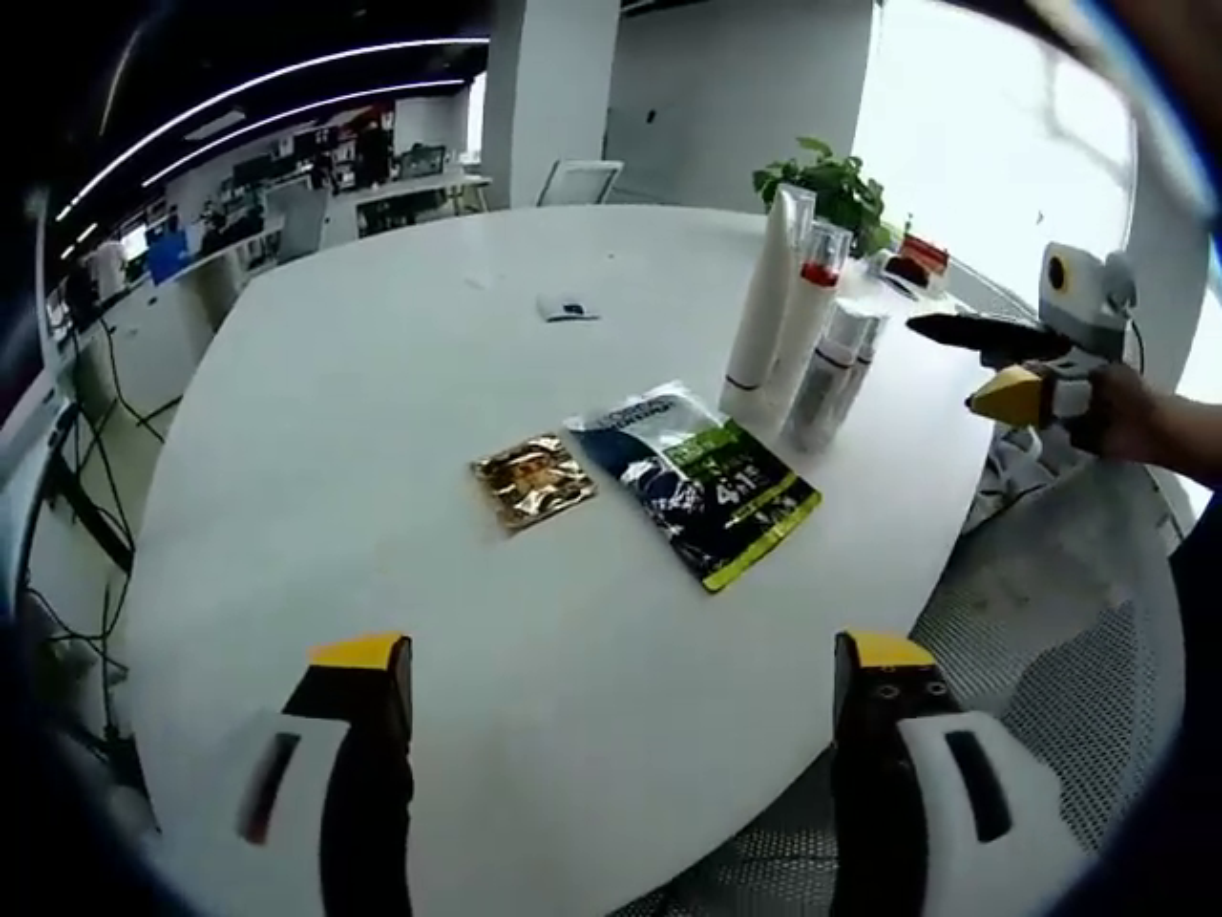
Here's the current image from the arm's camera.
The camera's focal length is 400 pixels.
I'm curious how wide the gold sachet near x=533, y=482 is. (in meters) 0.061 m.
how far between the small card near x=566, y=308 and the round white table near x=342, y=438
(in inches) 11.2 in.
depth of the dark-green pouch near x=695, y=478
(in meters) 0.264 m.
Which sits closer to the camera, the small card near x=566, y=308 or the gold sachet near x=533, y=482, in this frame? The gold sachet.
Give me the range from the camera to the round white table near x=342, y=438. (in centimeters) 26.1 cm.
